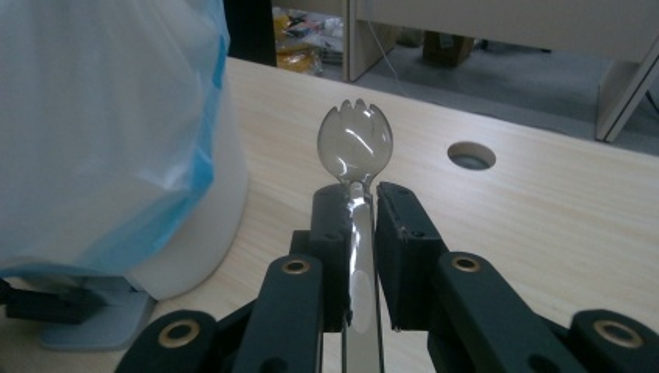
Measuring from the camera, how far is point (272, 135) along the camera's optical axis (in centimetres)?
39.9

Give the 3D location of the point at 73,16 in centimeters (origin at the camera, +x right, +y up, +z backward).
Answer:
(-8.9, 6.0, -11.8)

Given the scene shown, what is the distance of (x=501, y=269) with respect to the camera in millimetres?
262

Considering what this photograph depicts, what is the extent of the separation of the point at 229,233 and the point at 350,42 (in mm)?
1582

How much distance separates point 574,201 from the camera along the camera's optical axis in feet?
1.01

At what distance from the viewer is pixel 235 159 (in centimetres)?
29.1

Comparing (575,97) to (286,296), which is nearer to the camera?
(286,296)

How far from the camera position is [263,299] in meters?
0.06

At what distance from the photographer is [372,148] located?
0.383ft

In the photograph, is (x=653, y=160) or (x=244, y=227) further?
(x=653, y=160)

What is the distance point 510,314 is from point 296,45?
2.22 metres

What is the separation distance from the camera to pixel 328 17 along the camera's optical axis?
7.450ft

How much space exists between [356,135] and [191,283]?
19.5 centimetres

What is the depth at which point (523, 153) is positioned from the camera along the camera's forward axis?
1.184ft

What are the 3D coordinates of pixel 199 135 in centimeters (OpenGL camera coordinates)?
(-7.2, 2.8, -18.7)

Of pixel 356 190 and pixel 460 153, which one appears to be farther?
pixel 460 153

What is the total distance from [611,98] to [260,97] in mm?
1591
